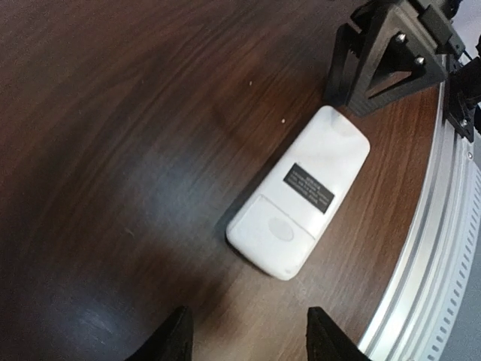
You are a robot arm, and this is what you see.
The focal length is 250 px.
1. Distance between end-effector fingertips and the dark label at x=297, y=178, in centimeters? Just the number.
10.1
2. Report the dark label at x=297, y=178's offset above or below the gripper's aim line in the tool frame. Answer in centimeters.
2.3 up
